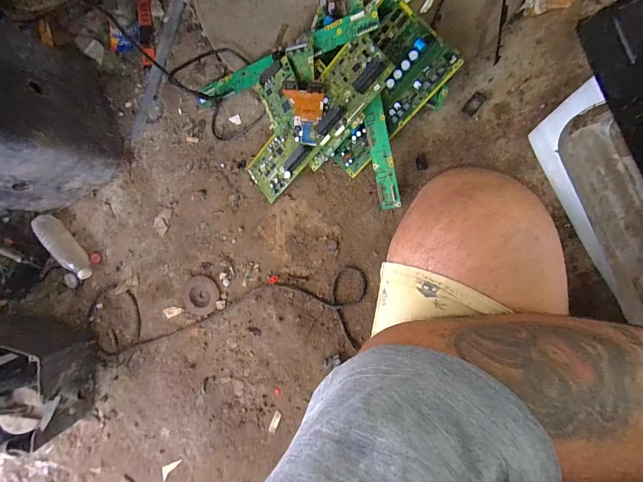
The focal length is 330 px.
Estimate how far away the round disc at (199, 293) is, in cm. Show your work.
Edges: (201, 275), (201, 316)
Actual span ≈ 10.1 cm
Span in the image = 316 − 275 = 41 px
Depth = focal length × actual span ÷ span in the image = 330 × 10.1 ÷ 41 = 81.3 cm
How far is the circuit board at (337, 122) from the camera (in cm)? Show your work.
Edges: (247, 172), (383, 52)
Actual span ≈ 37.0 cm
Span in the image = √((383 − 247)² + (172 − 52)²) = 181 px
Depth = focal length × actual span ÷ span in the image = 330 × 37.0 ÷ 181 = 67.5 cm
